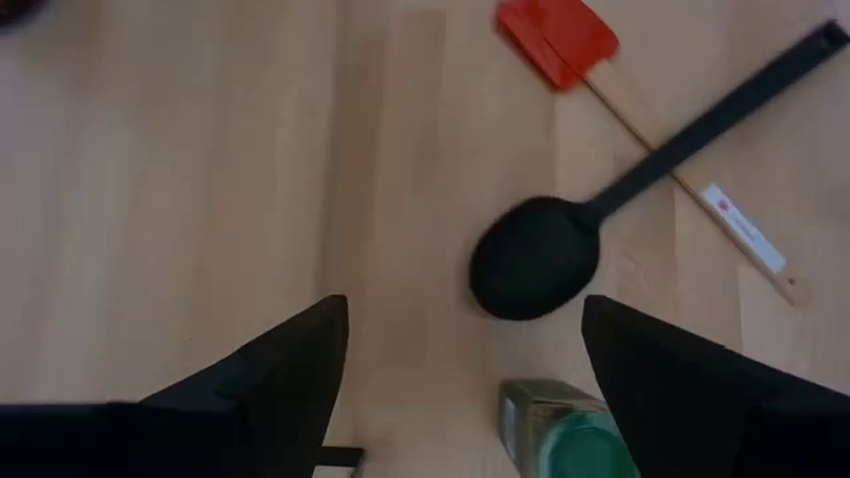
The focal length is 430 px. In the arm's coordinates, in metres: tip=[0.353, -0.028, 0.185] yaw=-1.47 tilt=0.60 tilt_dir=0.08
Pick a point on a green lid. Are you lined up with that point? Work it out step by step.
Green lid: at (582, 450)
Spot straight below the gripper: (441, 339)
Offset right in the picture ≈ 0.053 m
Offset up in the picture ≈ -0.049 m
Picture right, in the arm's axes = (cos(yaw), sin(yaw)) = (cos(-1.47), sin(-1.47)) = (0.101, -0.995)
Picture up, in the arm's axes = (-sin(yaw), cos(yaw)) = (0.995, 0.101)
Move = offset right * picture right + offset up * picture up = 0.053 * (0.101, -0.995) + (-0.049) * (0.995, 0.101) = (-0.043, -0.058) m
New position = tip + move = (0.353, -0.028) + (-0.043, -0.058) = (0.310, -0.086) m
Distance to move = sqrt((-0.043)^2 + (-0.058)^2) = 0.072 m
Lined up (within 0.02 m)? 0.072 >= 0.02, so no
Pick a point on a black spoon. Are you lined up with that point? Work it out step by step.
Black spoon: at (535, 256)
Spot straight below the gripper: (441, 339)
Offset right in the picture ≈ 0.059 m
Offset up in the picture ≈ 0.050 m
Picture right, in the arm's axes = (cos(yaw), sin(yaw)) = (cos(-1.47), sin(-1.47)) = (0.101, -0.995)
Picture up, in the arm's axes = (-sin(yaw), cos(yaw)) = (0.995, 0.101)
Move = offset right * picture right + offset up * picture up = 0.059 * (0.101, -0.995) + 0.050 * (0.995, 0.101) = (0.056, -0.054) m
New position = tip + move = (0.353, -0.028) + (0.056, -0.054) = (0.409, -0.082) m
Distance to move = sqrt(0.056^2 + (-0.054)^2) = 0.078 m
Lined up (within 0.02 m)? 0.078 >= 0.02, so no
